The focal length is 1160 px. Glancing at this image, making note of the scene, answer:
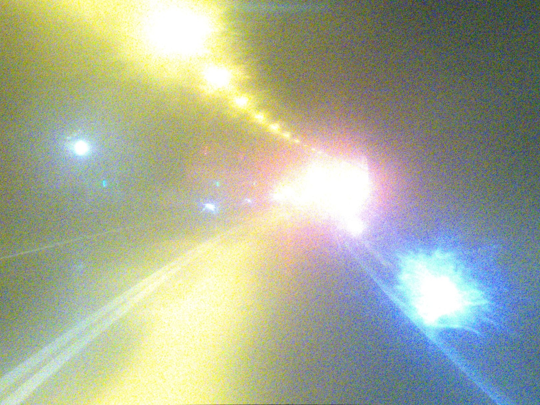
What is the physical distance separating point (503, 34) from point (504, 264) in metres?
3.34

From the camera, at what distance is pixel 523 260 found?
15.7 meters

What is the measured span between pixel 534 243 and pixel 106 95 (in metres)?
31.8

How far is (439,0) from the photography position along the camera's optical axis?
20483 mm

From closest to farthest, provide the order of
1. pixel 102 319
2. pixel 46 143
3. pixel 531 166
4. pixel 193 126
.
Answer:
pixel 102 319 < pixel 531 166 < pixel 46 143 < pixel 193 126

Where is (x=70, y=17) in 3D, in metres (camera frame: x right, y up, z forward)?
(-4.26, 3.94, 24.72)

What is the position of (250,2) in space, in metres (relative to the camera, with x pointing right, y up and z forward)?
(-0.41, 4.20, 24.50)

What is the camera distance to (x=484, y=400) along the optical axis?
812 cm

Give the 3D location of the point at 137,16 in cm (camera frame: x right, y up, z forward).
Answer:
(-283, 396, 2473)

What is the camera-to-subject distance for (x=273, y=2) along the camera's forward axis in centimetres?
2448

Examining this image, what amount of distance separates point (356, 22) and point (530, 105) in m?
10.6

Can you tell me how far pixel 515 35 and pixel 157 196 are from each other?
4795 centimetres

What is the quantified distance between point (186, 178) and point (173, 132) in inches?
108

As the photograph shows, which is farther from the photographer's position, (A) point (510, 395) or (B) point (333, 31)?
(B) point (333, 31)

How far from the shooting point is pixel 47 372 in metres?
9.11

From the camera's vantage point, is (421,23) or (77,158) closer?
(421,23)

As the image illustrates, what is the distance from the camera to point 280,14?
24807 mm

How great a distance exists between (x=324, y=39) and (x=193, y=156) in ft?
124

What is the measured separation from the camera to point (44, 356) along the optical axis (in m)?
9.96

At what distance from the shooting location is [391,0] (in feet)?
74.1

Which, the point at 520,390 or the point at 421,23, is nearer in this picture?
the point at 520,390

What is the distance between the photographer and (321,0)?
891 inches

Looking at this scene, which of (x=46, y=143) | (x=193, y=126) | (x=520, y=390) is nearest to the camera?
(x=520, y=390)
